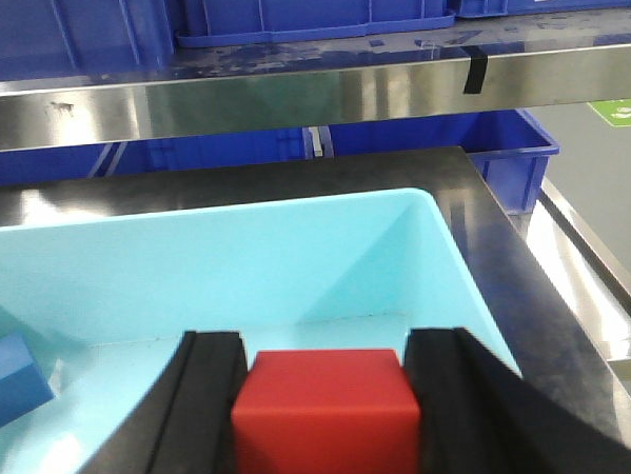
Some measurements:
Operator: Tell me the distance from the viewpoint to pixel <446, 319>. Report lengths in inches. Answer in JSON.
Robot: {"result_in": 11.7}
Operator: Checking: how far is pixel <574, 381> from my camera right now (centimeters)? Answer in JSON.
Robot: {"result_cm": 33.2}
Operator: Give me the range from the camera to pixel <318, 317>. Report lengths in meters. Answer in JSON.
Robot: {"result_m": 0.379}
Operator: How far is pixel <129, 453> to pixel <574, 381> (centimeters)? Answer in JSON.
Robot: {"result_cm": 32.4}
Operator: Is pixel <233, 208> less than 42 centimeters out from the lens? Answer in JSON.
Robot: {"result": true}
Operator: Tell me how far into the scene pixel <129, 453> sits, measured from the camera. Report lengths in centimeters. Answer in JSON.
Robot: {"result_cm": 7.6}
